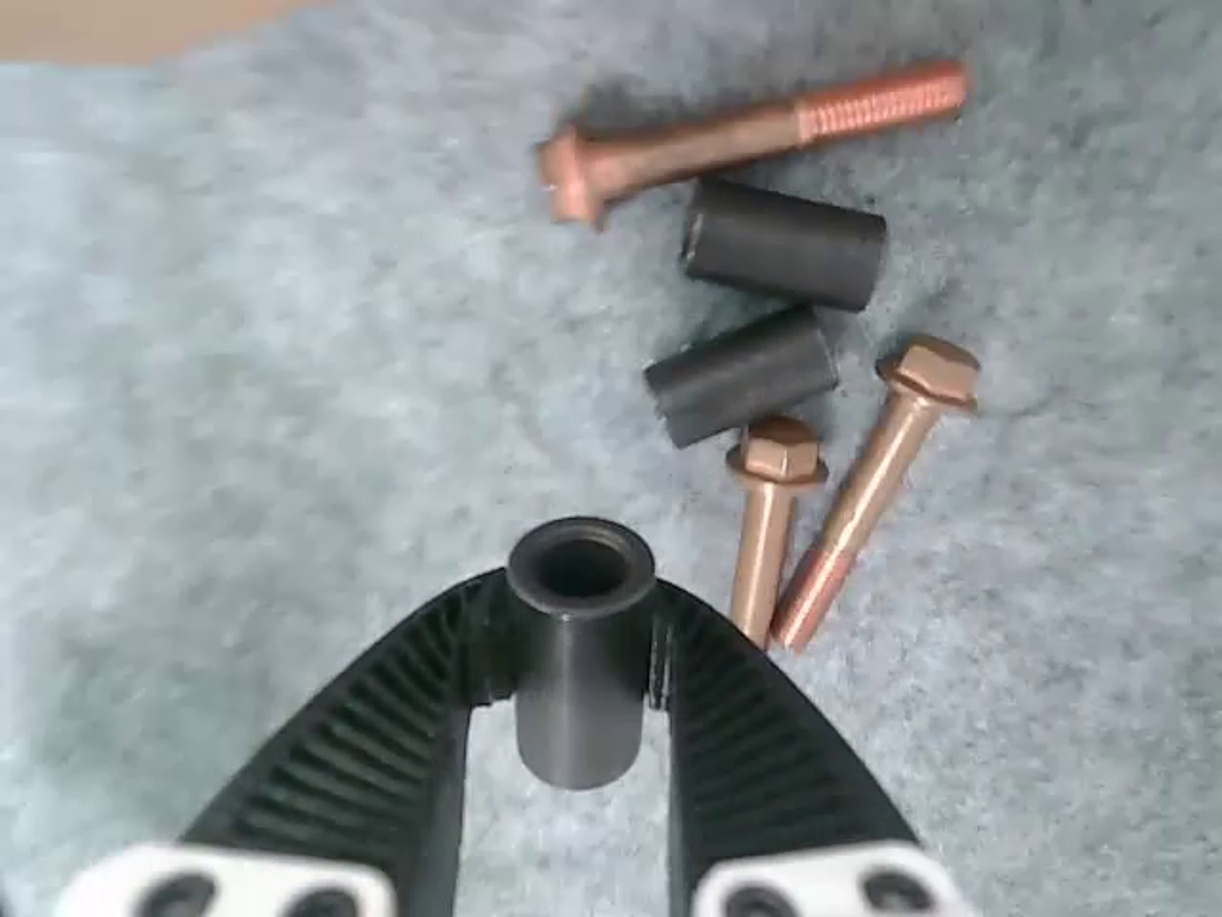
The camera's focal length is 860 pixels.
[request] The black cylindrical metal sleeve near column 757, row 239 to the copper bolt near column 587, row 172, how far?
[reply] 31 mm
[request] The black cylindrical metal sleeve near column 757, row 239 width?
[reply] 17 mm
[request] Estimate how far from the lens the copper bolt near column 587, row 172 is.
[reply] 145 mm
